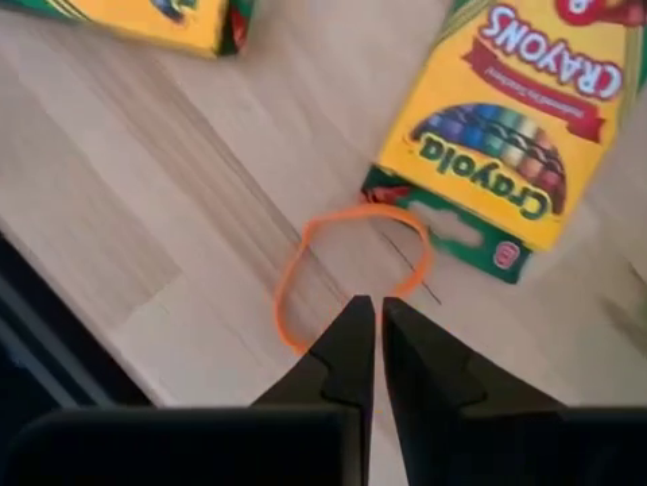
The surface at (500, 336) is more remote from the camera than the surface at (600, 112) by 3 centimetres.
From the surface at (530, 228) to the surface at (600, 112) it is 5 centimetres.
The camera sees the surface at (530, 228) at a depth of 15 centimetres.
